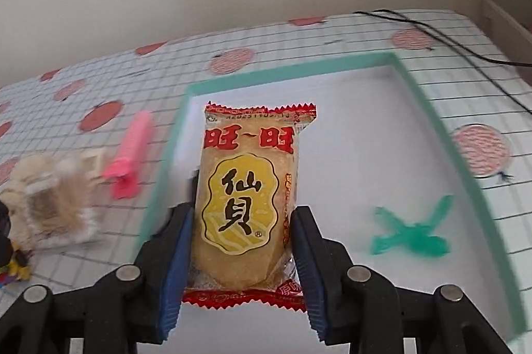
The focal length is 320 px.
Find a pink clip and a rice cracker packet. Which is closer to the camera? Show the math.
Pink clip: at (131, 151), depth ~ 28.4 cm
Rice cracker packet: at (246, 195), depth ~ 11.6 cm
Comparison: 11.6 < 28.4
Closer to the camera: rice cracker packet
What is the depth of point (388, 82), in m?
0.296
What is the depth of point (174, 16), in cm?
57.3
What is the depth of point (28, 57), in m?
0.696
